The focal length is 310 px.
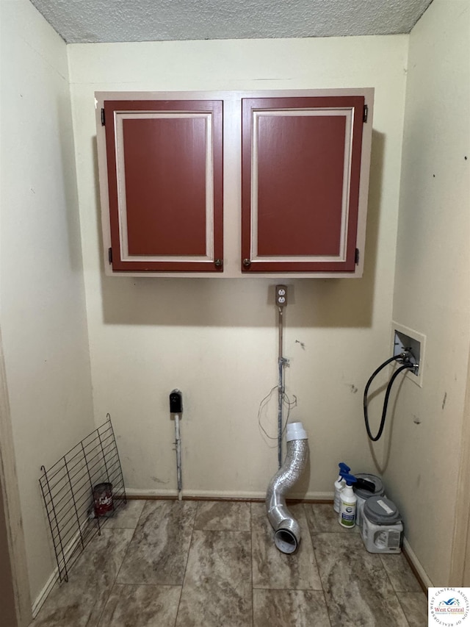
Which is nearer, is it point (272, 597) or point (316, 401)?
point (272, 597)

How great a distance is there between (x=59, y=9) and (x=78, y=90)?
279 millimetres

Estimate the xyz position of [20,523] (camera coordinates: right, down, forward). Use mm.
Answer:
(-794, 779, 1131)

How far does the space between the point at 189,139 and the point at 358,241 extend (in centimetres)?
80

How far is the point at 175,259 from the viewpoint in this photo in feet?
4.29

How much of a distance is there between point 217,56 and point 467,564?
2281mm

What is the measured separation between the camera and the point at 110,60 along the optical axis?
1.44 metres

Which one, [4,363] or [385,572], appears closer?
[4,363]

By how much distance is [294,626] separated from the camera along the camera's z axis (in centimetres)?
112

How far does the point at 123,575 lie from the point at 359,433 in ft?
4.28

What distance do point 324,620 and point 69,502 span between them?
46.9 inches

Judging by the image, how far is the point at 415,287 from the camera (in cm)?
135

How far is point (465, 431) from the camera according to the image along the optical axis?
104 cm

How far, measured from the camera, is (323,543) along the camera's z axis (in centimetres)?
145

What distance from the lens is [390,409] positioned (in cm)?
159

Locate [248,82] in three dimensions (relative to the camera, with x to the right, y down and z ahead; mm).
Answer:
(64, -1084, 1435)

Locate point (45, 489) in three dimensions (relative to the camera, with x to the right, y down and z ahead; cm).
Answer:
(-79, 73, 128)

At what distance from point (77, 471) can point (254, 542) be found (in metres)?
0.93

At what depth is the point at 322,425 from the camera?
1.67 m

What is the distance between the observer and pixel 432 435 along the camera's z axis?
123 cm
